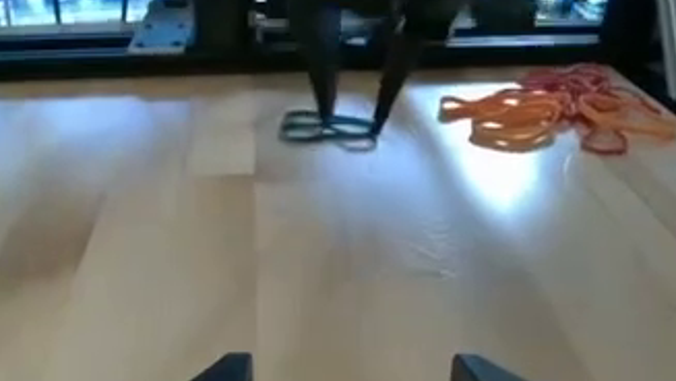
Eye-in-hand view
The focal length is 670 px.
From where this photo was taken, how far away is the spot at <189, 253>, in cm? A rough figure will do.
35 cm

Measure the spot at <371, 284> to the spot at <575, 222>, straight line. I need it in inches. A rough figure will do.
5 in

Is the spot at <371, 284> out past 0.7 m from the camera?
No

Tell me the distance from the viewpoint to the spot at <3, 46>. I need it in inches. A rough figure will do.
23 in

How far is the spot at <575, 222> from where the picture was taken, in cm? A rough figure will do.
39 cm

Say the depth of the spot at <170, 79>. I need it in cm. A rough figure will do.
57 cm

